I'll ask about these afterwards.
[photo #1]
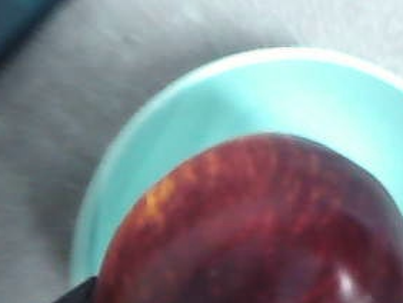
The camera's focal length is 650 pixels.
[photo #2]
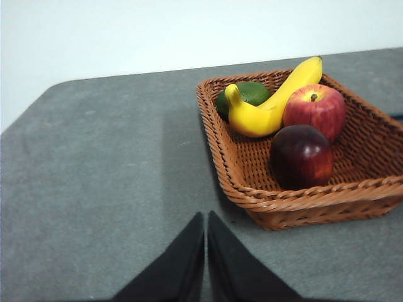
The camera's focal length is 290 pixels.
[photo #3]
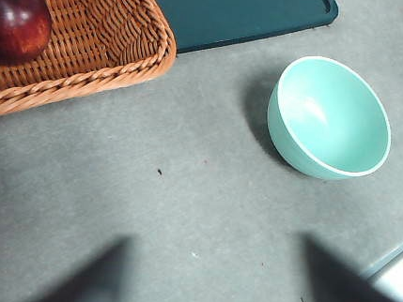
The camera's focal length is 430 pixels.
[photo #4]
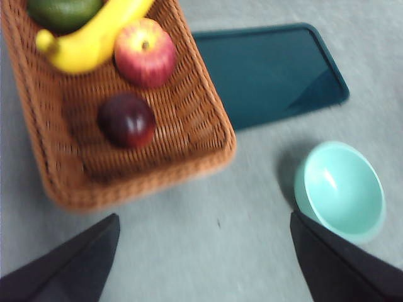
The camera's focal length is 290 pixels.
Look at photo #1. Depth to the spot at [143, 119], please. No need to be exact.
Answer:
~19 centimeters
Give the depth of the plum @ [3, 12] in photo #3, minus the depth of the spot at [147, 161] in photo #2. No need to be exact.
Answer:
-9 centimeters
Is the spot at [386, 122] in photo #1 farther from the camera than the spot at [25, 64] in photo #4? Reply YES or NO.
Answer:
NO
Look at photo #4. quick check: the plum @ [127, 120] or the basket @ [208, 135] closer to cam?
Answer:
the plum
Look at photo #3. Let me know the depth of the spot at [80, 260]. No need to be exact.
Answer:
~30 centimeters
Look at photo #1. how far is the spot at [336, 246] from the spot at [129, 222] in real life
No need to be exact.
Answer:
~3 centimeters
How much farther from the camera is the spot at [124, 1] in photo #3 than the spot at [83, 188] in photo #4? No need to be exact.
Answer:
7 centimeters
